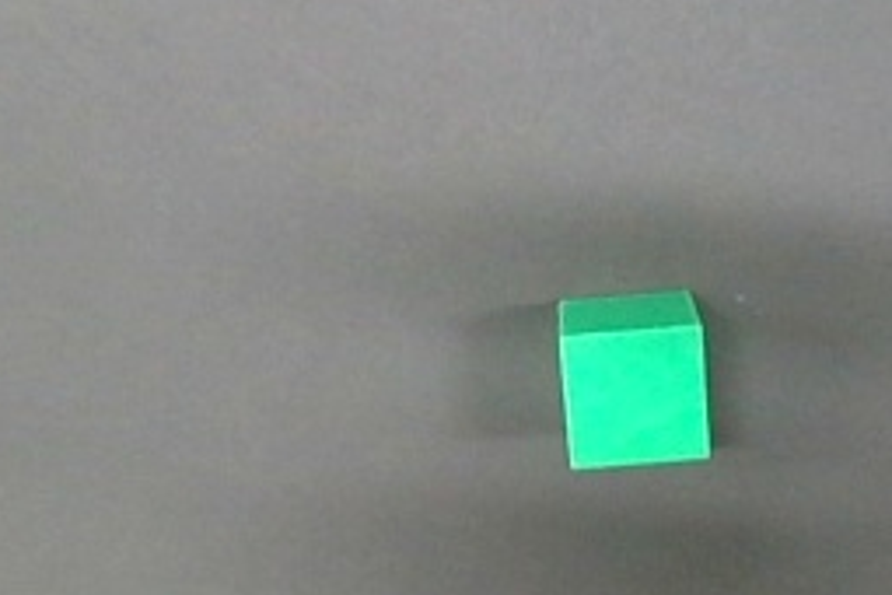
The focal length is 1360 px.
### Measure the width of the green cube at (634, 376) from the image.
~36 mm.

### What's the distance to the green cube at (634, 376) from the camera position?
~337 mm.

